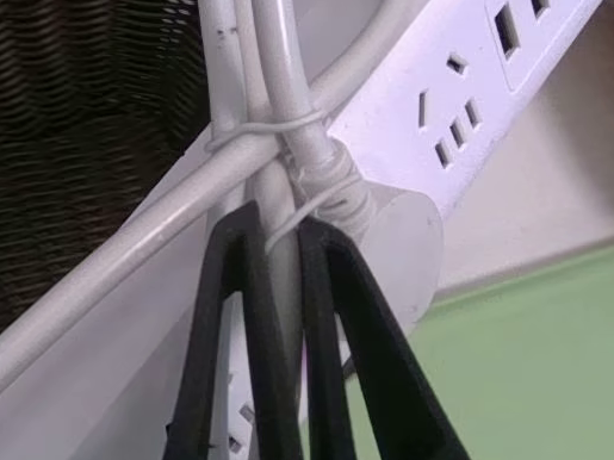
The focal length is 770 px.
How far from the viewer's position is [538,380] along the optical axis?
39.2 centimetres

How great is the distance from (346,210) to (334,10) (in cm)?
6.2

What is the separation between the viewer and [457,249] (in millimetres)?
410

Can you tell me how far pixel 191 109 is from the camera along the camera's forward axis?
0.361 m

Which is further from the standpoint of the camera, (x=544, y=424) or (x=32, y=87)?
(x=544, y=424)

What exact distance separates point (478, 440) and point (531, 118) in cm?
18.7

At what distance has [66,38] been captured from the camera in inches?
13.05

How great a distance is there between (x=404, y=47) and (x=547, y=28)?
0.211ft

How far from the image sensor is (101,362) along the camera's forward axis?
0.543ft

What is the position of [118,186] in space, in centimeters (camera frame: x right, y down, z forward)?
(-9.3, -2.1, 37.3)

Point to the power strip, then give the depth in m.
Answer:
[492,29], 0.216 m

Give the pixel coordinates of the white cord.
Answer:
[277, 6]

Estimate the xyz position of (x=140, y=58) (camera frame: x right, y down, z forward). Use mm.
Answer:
(-80, -81, 361)

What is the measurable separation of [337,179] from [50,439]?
0.084m

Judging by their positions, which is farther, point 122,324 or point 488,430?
point 488,430

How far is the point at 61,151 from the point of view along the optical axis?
37.2 centimetres

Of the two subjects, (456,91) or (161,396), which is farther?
(456,91)

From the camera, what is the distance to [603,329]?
0.410 meters

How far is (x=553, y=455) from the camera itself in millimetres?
380
